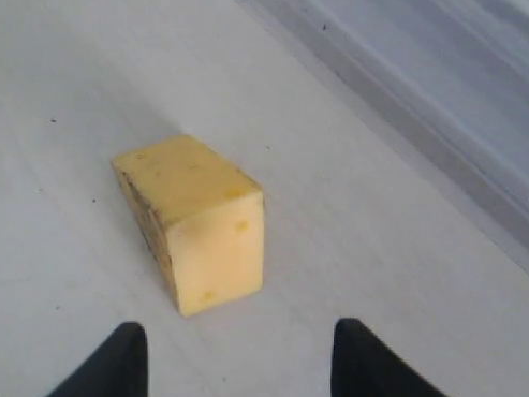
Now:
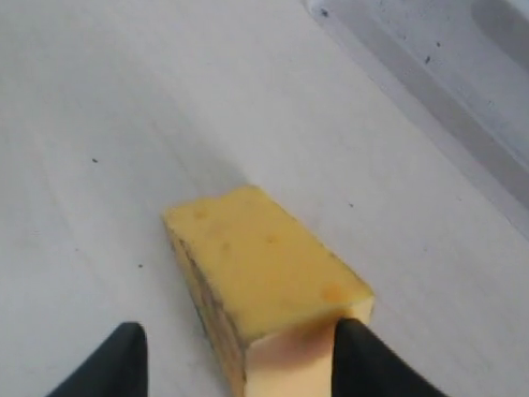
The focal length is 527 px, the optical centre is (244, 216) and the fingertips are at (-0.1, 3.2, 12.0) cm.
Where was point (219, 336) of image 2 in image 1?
[155, 240]
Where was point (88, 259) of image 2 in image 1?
[50, 196]
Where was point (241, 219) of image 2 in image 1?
[171, 152]
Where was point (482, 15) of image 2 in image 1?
out of view
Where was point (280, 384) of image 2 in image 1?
[203, 269]
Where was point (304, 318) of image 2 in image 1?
[211, 208]
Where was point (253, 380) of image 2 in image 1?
[177, 262]
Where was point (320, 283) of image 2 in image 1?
[225, 188]
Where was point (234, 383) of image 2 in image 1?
[168, 276]
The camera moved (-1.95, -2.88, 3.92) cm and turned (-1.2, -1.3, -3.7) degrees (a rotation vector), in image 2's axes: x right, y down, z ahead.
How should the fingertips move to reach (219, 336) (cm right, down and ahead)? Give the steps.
Match in image 1: (155, 240)
Lens distortion: small
With the camera's turn undone = (155, 240) rotated by (1.2, 1.3, 3.7) degrees = (166, 224)
Shift in y = 224 − 336 = -112 px
Pixels from centre = 224 − 216 = 8 px
Depth = (focal length × move down − pixels from centre × move ahead) / shift = (527 × (-2.88) − 8 × 3.92) / (-112) = (-1517.76 − 31.36) / (-112) = -1549.12 / (-112) = 13.8 cm
Right of the camera = (x − centre x) × depth / focal length = (219 − 244) × 13.8 / 527 = -0.7 cm
Down from the camera = (y − centre y) × depth / focal length = (336 − 216) × 13.8 / 527 = 3.1 cm
Offset = (right, down, depth) − fingertips = (-0.7, 3.1, 13.8) − (-0.1, 3.2, 12.0) = (-0.6, -0.1, 1.8) cm
Between the fingers? no
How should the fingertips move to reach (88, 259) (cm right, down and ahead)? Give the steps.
Match in image 1: (50, 196)
Lens distortion: small
With the camera's turn undone = (50, 196) rotated by (1.2, 1.3, 3.7) degrees = (65, 173)
Shift in y = 173 − 259 = -86 px
Pixels from centre = 173 − 216 = -43 px
Depth = (focal length × move down − pixels from centre × move ahead) / shift = (527 × (-2.88) − (-43) × 3.92) / (-86) = (-1517.76 − (-168.56)) / (-86) = -1349.2 / (-86) = 15.7 cm
Right of the camera = (x − centre x) × depth / focal length = (88 − 244) × 15.7 / 527 = -4.6 cm
Down from the camera = (y − centre y) × depth / focal length = (259 − 216) × 15.7 / 527 = 1.3 cm
Offset = (right, down, depth) − fingertips = (-4.6, 1.3, 15.7) − (-0.1, 3.2, 12.0) = (-4.5, -1.9, 3.7) cm
Between the fingers? no
